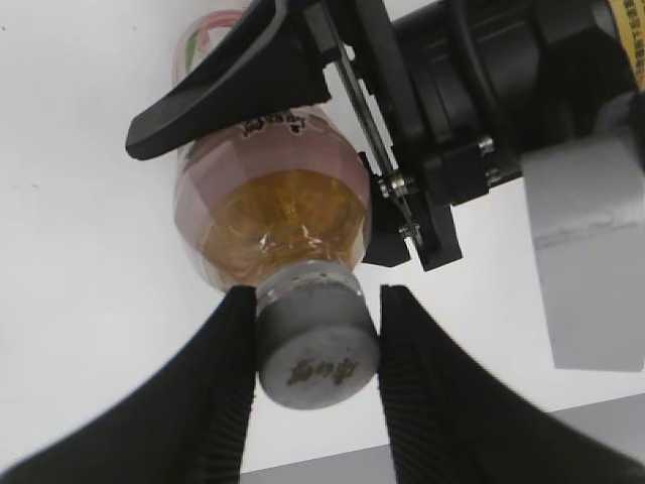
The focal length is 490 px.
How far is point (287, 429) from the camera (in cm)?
47.3
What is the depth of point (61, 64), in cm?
26.3
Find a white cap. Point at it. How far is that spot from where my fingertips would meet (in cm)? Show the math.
Where the fingertips would meet: pixel (320, 327), depth: about 12.1 cm
White cap: pixel (314, 351), depth: about 11.0 cm
Forward = object depth - fingertip depth = 11.0 - 12.1 = -1.1 cm
Right of the fingertips: about -0.1 cm
Down from the fingertips: about 0.3 cm
Total distance = sqrt(forward^2 + right^2 + down^2) = sqrt((-1.1)^2 + (-0.1)^2 + 0.3^2) = 1.1 cm
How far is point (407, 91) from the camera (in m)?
0.145
